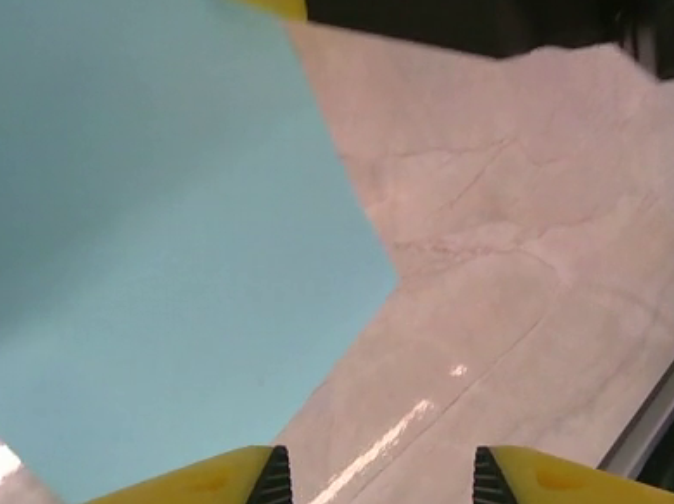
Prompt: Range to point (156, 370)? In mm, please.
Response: 144 millimeters

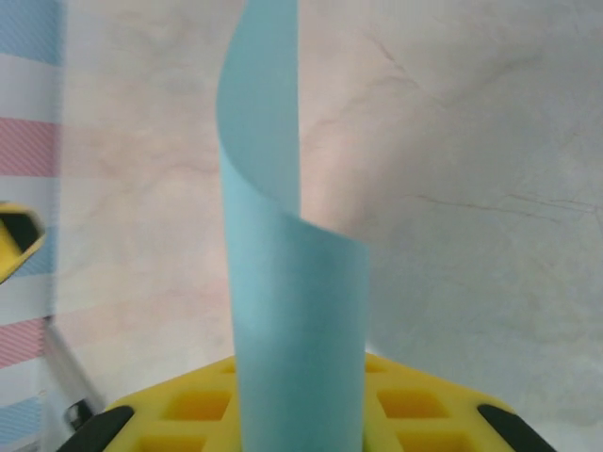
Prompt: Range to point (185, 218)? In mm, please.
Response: 325 millimeters

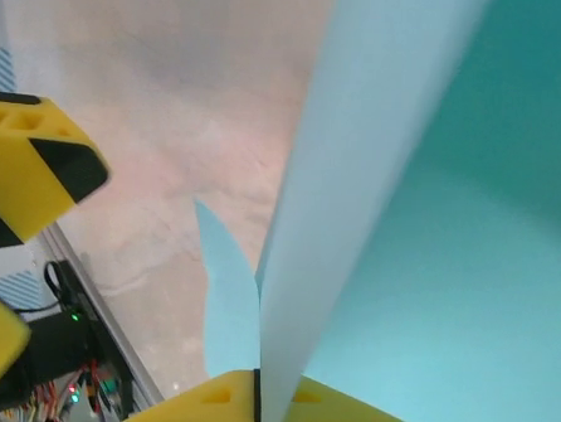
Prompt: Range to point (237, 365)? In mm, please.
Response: 241 millimeters

